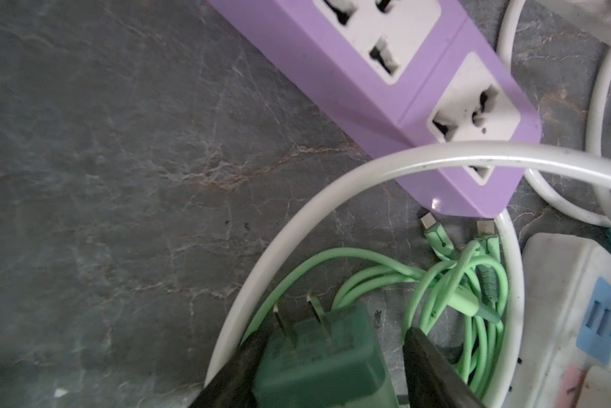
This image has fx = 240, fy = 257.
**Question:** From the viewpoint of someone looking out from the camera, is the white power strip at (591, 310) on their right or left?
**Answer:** right

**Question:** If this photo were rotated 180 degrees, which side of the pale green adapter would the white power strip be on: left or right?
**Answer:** left

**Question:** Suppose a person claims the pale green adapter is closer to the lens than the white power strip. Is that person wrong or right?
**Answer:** right

